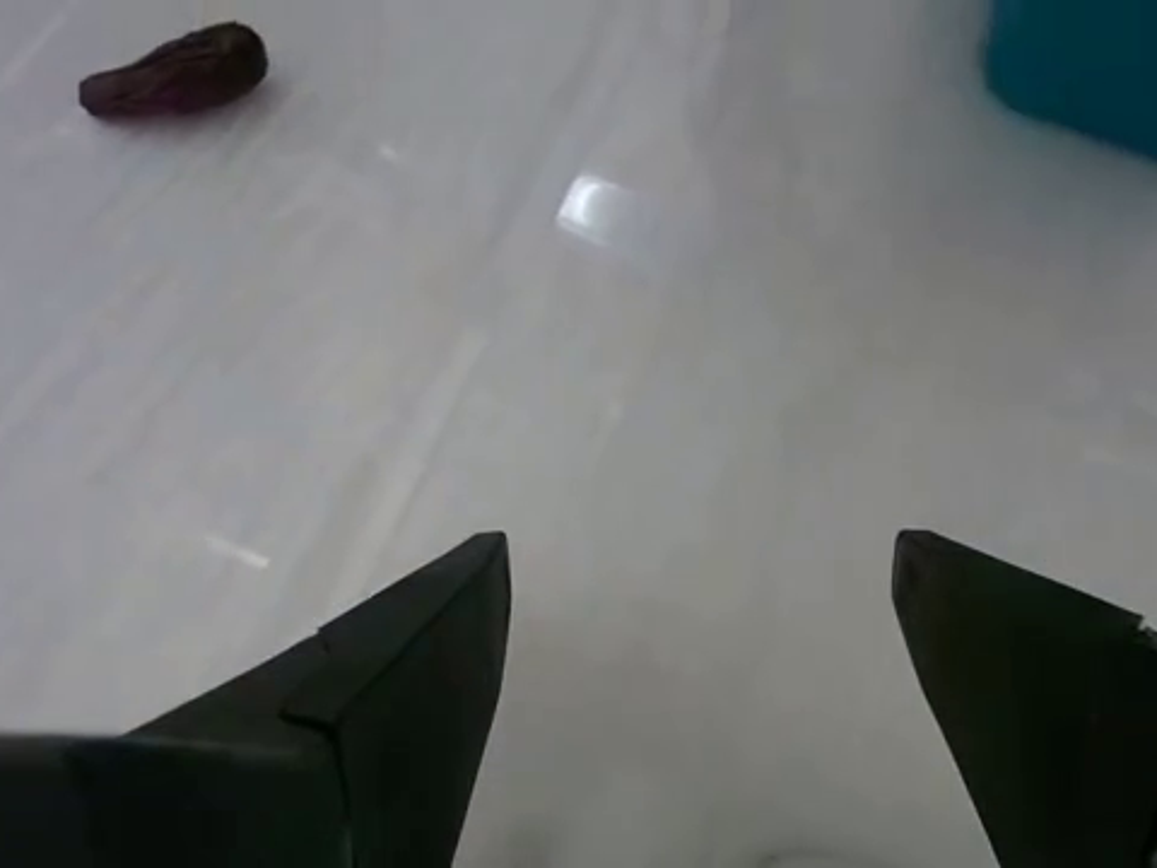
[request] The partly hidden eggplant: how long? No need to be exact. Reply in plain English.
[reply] 0.06 m end to end.
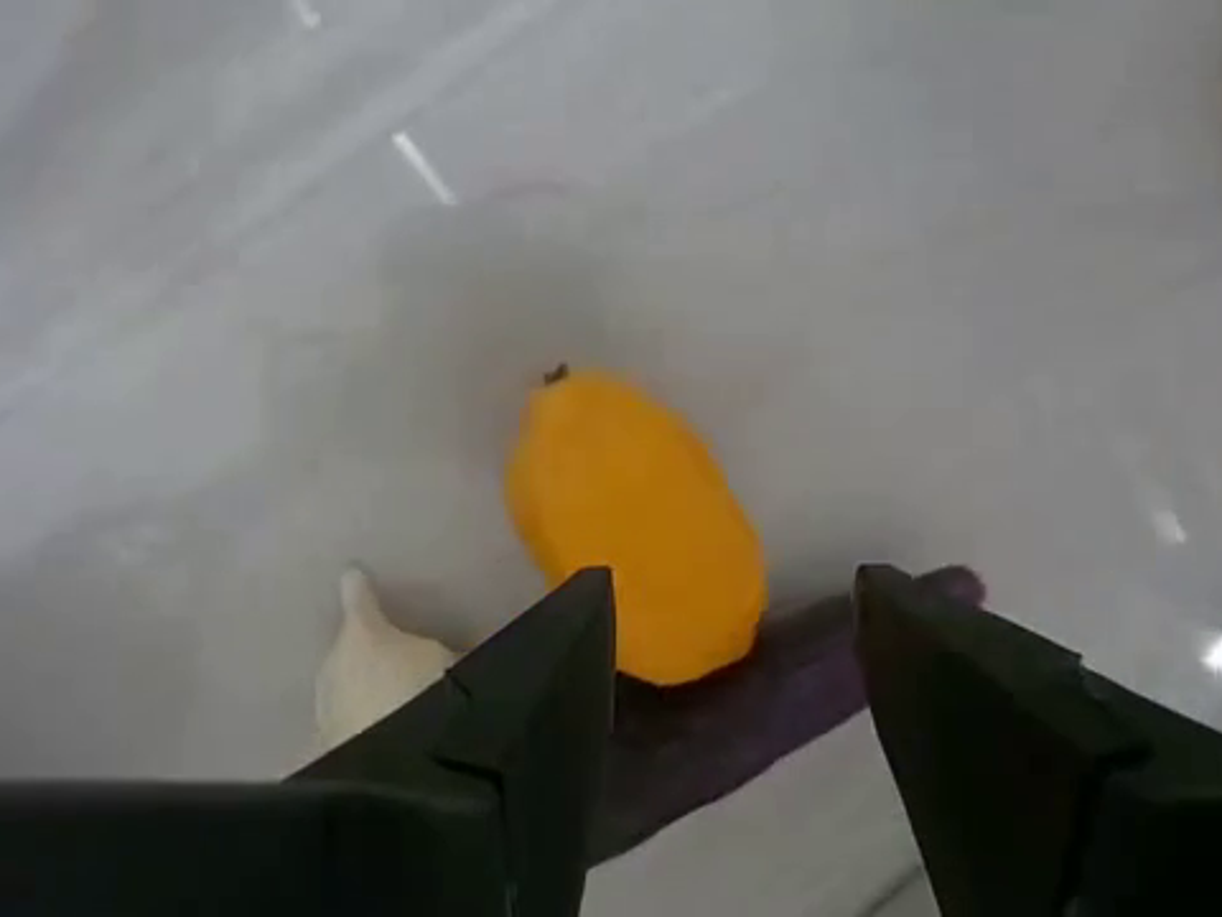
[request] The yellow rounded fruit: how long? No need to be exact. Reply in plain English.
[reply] 0.08 m end to end.
